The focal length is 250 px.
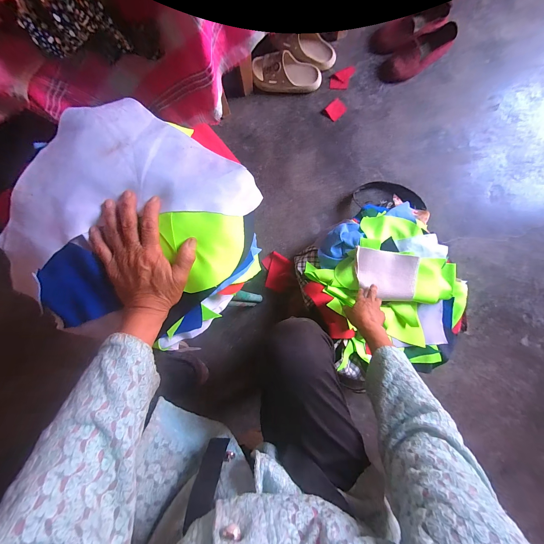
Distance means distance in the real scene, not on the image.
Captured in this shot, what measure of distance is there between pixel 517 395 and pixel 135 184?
1144 mm

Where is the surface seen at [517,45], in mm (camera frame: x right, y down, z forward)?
(775, -715, 788)

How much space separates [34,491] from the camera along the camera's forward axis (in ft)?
0.627

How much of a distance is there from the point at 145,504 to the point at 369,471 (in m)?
0.316

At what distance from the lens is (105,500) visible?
225 mm

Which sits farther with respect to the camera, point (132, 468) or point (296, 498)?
point (296, 498)

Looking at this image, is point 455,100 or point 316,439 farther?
point 455,100

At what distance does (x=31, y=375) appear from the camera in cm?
100.5

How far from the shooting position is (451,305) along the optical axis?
28.16 inches

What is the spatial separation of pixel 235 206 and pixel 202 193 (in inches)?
1.86

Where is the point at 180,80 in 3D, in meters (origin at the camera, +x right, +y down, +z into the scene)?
(-0.197, -0.411, 0.536)

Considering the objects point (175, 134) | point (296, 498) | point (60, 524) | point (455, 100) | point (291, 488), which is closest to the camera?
point (60, 524)

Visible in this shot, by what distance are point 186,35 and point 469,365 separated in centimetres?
109.7

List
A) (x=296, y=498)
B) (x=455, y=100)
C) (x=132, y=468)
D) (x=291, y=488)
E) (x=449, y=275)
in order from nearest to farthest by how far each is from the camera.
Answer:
(x=132, y=468)
(x=296, y=498)
(x=291, y=488)
(x=449, y=275)
(x=455, y=100)

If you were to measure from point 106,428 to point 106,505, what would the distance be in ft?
0.206

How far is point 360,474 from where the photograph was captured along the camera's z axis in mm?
347

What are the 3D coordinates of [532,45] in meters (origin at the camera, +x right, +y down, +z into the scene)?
(0.827, -0.717, 0.792)

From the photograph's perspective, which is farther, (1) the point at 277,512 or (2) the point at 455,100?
(2) the point at 455,100

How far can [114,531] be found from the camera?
22.2cm

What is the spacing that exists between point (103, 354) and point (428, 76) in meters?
1.116

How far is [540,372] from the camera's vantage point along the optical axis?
2.540 feet

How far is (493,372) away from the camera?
0.768m

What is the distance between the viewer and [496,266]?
2.572 feet
